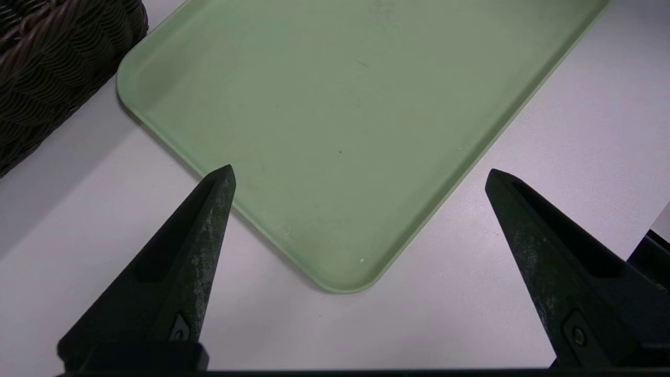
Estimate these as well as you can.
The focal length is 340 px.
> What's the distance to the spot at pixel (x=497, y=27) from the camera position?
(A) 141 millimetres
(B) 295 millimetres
(B) 295 millimetres
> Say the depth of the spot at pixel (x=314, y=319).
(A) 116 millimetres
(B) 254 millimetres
(B) 254 millimetres
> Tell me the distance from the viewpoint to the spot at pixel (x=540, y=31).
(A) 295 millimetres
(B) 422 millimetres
(A) 295 millimetres
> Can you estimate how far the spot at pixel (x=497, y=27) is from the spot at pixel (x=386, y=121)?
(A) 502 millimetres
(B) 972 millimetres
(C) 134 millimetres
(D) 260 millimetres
(C) 134 millimetres
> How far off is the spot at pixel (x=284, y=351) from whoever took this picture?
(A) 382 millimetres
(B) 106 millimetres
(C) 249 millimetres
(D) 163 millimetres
(C) 249 millimetres
